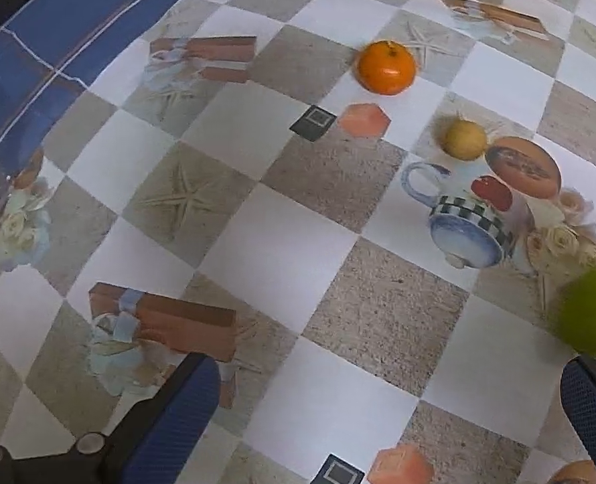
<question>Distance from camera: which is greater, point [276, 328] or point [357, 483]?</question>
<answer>point [276, 328]</answer>
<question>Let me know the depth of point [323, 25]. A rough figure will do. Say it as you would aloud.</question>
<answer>twenty-eight centimetres</answer>
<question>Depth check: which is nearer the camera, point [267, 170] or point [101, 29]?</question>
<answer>point [267, 170]</answer>
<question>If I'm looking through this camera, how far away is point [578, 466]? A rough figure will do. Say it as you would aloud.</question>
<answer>sixteen centimetres</answer>
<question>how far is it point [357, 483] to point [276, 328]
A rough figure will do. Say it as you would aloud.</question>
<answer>nine centimetres</answer>
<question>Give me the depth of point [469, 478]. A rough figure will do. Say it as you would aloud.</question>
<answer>sixteen centimetres</answer>
